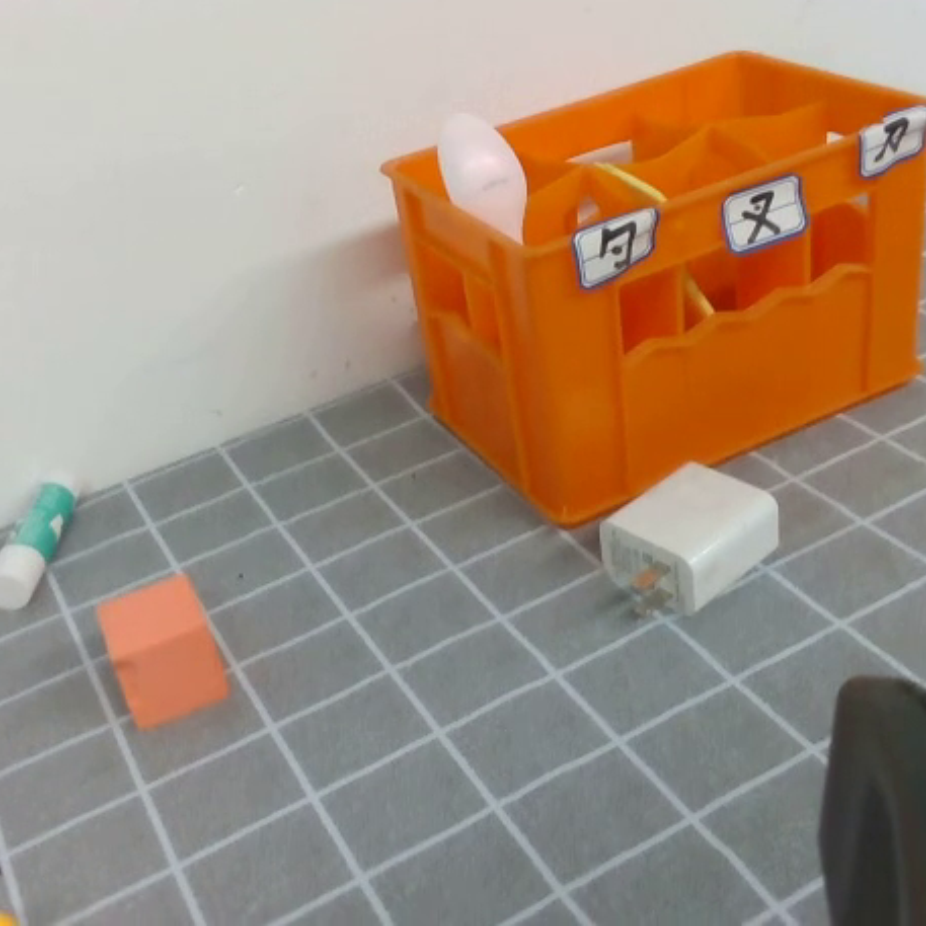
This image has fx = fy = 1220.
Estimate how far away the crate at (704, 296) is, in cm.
53.3
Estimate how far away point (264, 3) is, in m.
0.545
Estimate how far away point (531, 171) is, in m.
0.546
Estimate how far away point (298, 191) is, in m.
0.595
